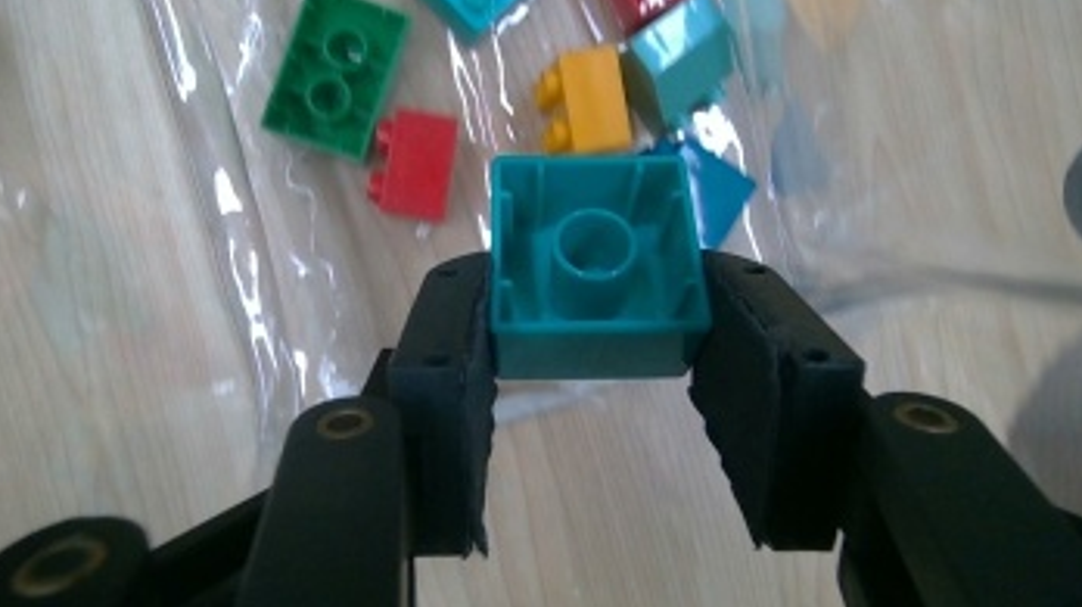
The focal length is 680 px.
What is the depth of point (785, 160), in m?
0.254
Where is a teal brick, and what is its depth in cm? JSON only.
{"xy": [598, 259], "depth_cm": 10.1}
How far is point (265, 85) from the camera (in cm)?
22.3
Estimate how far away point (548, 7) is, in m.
0.237
